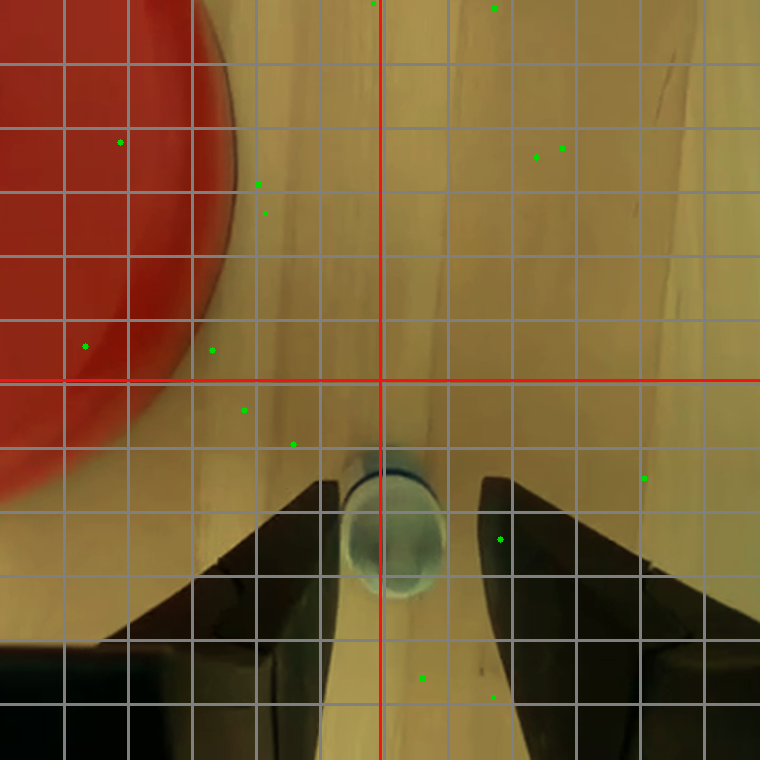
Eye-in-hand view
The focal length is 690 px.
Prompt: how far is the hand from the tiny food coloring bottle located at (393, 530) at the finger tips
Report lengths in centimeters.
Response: about 0.5 centimetres

